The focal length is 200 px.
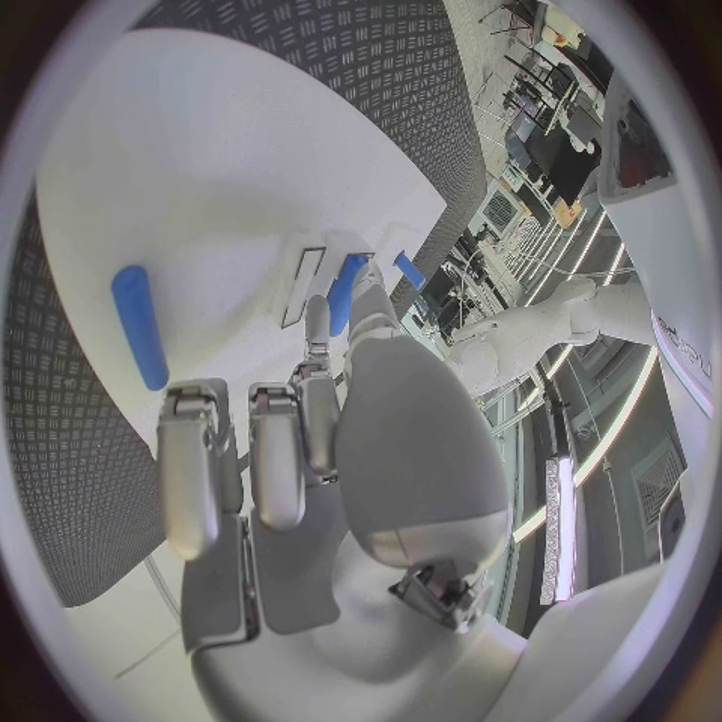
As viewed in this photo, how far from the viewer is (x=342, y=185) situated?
104 mm

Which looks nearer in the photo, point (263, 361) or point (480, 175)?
point (263, 361)

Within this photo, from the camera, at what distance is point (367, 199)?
0.130 m

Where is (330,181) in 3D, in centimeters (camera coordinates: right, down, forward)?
(-1.3, -8.0, 9.6)

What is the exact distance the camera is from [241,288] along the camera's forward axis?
0.099 m

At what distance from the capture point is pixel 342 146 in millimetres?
84

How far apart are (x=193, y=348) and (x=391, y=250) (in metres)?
0.208

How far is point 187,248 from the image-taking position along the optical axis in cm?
6.1

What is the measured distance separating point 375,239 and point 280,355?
12.5 centimetres

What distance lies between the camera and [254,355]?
0.497 ft

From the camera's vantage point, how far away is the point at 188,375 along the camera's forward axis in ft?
0.338

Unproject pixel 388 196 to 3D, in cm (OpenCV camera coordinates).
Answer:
(2.8, -10.9, 14.5)

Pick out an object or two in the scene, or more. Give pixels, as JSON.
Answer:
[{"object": "blue bar", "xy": [137, 324]}]

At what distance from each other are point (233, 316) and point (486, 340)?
37.0 cm

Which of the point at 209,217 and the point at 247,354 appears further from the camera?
the point at 247,354

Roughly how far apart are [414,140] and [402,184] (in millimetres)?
33

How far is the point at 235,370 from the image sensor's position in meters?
0.142

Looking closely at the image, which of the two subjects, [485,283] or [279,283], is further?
[485,283]
